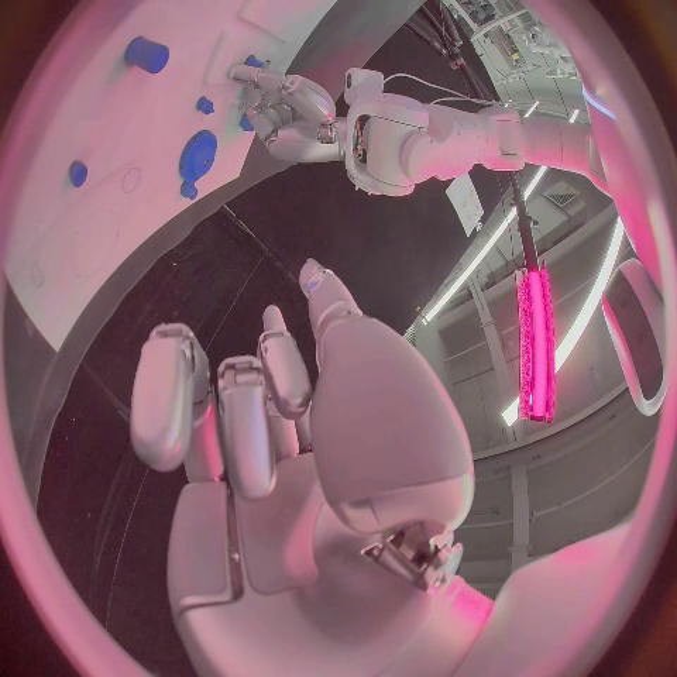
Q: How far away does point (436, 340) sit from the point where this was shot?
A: 110.0 in.
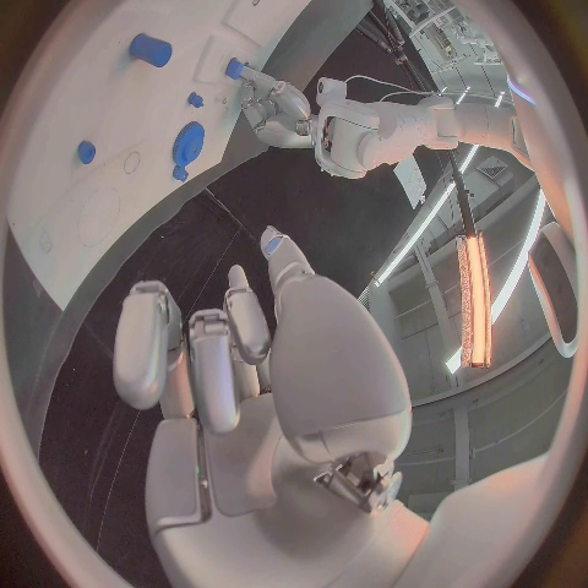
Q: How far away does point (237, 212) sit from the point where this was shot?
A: 37.1 in.
